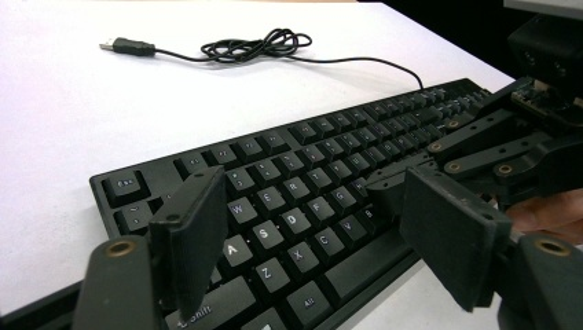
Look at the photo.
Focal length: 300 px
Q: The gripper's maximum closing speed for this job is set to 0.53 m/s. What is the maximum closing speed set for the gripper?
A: 0.53 m/s.
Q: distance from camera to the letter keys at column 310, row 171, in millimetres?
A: 201 mm.
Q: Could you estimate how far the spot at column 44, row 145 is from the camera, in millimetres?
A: 185 mm.
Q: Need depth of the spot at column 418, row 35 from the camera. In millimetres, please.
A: 532 mm.
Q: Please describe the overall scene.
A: A black keyboard with pale lettering lies on a white surface, with its cable bundled behind it. Black gripper jaws extend into the foreground over the keys, and another dark jointed mechanism is visible on the right. Part of a person's hand can be seen at the right edge.
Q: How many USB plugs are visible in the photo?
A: There is one USB plug visible.
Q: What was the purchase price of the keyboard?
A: The photo cannot show that.
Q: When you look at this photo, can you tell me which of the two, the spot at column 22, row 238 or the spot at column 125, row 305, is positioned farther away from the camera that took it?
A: The spot at column 22, row 238.
